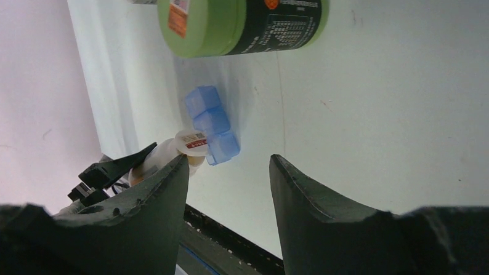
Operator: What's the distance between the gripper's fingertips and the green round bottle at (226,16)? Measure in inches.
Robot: 2.9 inches.
